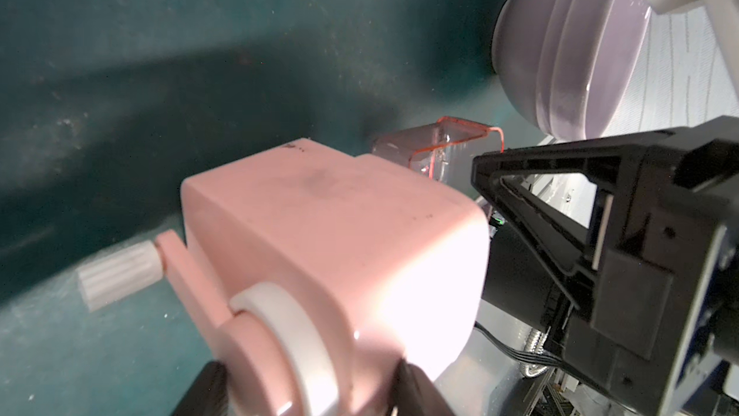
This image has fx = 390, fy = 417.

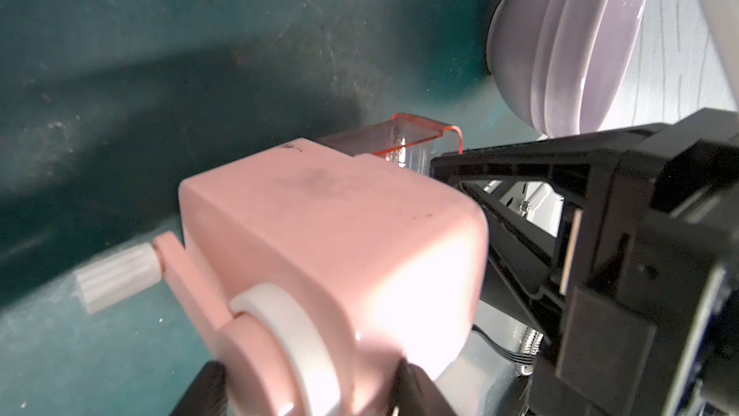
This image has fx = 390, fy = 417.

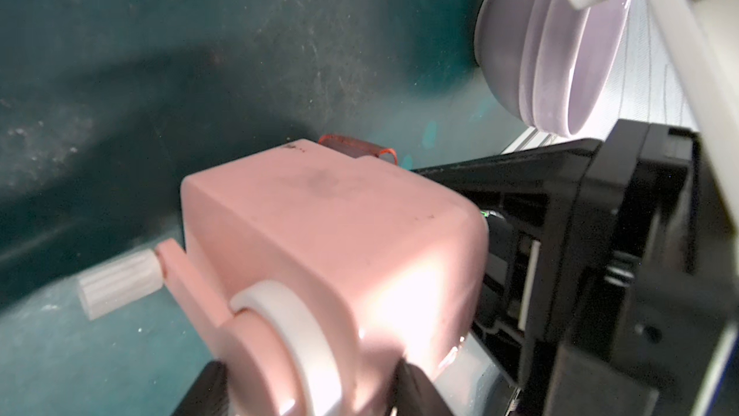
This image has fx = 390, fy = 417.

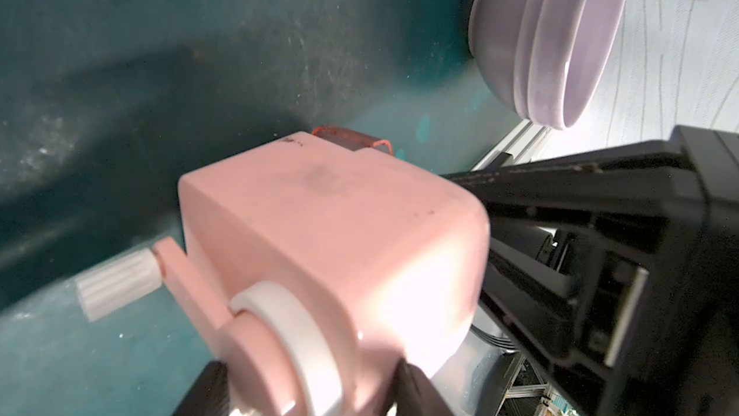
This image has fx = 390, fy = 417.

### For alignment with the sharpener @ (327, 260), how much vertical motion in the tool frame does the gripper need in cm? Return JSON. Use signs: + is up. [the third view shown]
{"up_cm": 3.2}

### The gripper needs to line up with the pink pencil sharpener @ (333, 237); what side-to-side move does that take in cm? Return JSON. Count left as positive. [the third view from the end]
{"left_cm": -0.5}

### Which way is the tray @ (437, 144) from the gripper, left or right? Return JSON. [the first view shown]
{"value": "right"}

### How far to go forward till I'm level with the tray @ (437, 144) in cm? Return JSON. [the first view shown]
{"value_cm": 10.7}

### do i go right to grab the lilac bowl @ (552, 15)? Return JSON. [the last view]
{"value": true}

